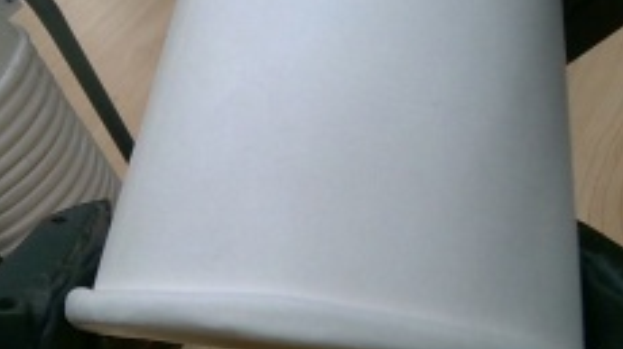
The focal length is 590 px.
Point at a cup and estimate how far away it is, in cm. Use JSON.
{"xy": [348, 139], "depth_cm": 6.5}
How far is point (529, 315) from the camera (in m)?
0.063
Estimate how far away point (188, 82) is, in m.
0.077
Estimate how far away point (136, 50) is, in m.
0.390
